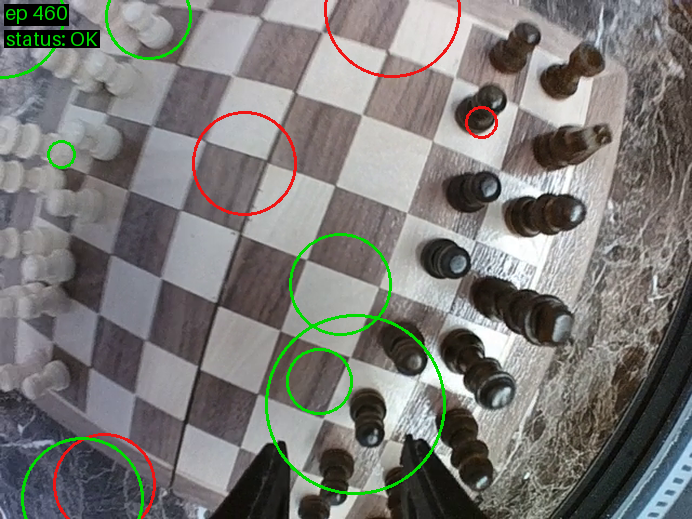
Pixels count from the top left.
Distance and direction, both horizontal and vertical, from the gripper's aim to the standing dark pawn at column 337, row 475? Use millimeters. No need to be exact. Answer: left 2, down 49
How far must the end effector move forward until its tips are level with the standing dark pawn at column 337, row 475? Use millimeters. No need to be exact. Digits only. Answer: 26
